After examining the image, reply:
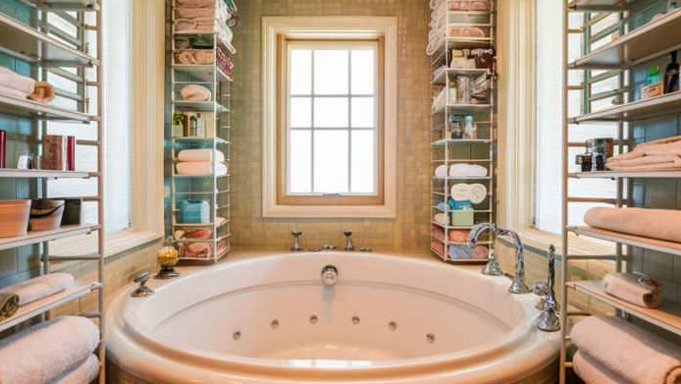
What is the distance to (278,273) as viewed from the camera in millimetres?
2336

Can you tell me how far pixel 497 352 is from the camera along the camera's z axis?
1.21 metres

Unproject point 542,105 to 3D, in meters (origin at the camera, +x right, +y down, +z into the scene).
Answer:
(1.06, -0.46, 2.03)

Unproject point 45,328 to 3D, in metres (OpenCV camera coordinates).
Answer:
(-0.79, 0.36, 1.04)

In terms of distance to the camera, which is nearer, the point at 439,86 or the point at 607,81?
the point at 607,81

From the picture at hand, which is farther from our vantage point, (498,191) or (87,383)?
(498,191)

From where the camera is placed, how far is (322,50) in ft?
8.85

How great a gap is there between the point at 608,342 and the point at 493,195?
52.0 inches

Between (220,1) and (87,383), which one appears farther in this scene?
(220,1)

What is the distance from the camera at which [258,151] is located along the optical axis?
260 centimetres

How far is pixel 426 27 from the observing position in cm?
256

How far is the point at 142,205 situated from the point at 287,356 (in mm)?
1172

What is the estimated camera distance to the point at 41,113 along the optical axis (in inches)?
46.2

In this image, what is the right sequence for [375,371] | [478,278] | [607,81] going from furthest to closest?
[478,278]
[607,81]
[375,371]

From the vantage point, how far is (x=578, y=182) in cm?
167

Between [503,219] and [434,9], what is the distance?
4.44 ft

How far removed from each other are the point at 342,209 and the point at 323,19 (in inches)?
50.7

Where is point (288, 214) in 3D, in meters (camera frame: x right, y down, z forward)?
(-0.36, 0.15, 2.61)

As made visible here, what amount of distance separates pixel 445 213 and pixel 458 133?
473mm

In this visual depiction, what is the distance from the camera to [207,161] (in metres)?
2.15

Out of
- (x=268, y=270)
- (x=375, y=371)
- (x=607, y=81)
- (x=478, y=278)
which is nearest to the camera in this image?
(x=375, y=371)

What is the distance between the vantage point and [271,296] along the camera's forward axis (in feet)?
7.59

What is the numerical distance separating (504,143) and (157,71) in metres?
1.99
